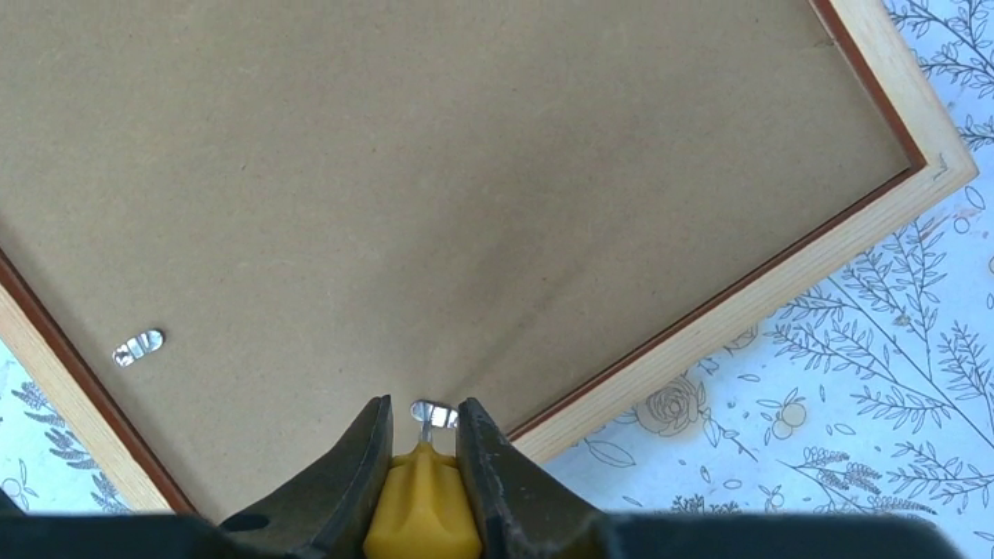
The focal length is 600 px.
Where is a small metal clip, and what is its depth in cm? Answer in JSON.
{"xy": [144, 344], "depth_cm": 23.7}
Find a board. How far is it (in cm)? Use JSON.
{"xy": [441, 200], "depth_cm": 22.8}
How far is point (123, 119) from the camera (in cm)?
22.8
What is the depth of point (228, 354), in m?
0.24
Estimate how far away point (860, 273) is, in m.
0.23
